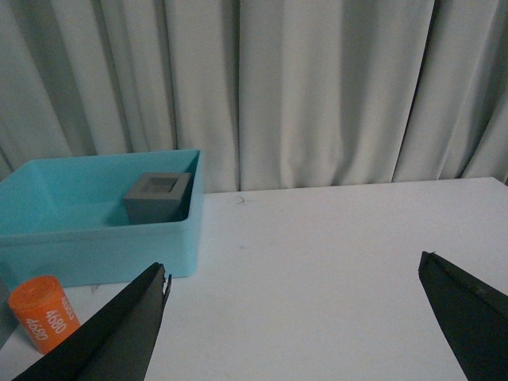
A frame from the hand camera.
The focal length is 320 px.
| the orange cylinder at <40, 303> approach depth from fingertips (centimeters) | 14.4 |
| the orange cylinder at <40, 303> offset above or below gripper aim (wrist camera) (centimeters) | down 18.7 |
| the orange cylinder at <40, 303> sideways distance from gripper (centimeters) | left 22.7 |
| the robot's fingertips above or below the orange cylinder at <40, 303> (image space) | above |
